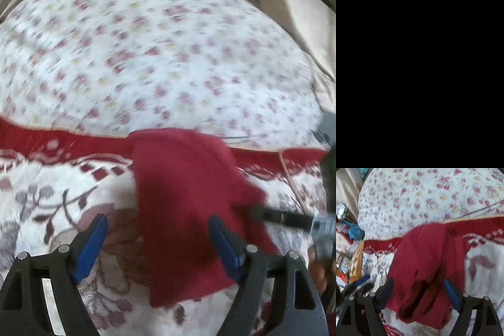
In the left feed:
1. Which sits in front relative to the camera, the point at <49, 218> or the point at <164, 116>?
The point at <49, 218>
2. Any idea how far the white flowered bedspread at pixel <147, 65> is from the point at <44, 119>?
11.6 in
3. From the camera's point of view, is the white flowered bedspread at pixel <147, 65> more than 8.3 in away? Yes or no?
Yes
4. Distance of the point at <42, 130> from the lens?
12.1 in
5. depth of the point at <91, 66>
11.7 in
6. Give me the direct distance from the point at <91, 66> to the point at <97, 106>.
4.4 in
